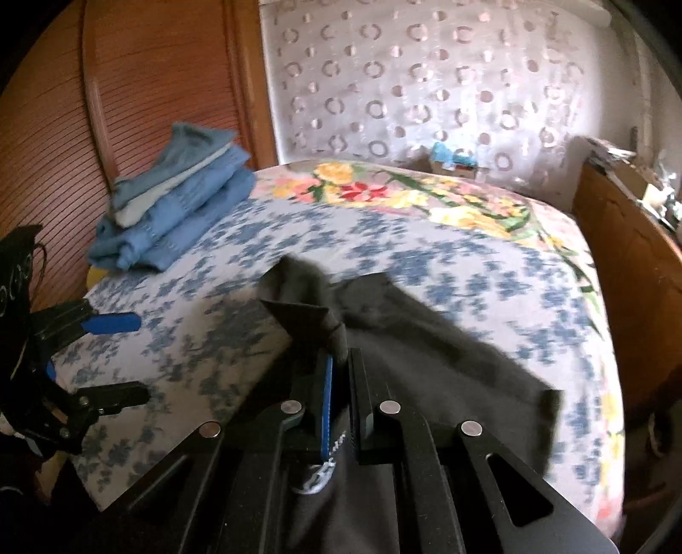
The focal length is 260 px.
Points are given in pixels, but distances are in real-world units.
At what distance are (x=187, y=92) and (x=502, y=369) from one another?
1143 mm

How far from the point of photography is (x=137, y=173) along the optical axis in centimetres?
62.2

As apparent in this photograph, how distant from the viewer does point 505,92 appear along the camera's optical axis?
115.7 centimetres

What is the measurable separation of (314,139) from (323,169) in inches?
44.81

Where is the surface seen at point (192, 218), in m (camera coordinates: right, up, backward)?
(-0.188, 0.103, -0.314)

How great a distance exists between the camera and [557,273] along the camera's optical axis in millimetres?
219

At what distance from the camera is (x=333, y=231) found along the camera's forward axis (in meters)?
0.281

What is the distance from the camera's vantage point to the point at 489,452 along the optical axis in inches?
2.19

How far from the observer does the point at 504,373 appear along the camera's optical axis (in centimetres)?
14.3

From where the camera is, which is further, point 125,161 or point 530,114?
point 530,114

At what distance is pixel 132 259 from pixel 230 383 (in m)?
0.220

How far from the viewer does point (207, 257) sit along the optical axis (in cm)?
25.9

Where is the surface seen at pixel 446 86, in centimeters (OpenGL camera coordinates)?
(76.1, 143.1, -131.8)

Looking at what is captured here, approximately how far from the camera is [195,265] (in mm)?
249

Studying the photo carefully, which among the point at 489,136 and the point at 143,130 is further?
the point at 489,136

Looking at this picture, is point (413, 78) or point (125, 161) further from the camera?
point (413, 78)

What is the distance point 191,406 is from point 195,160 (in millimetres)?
337

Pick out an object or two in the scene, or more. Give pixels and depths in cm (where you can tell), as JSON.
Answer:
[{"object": "black pants", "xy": [426, 362], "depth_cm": 15.7}, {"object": "wooden headboard", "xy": [128, 106]}]
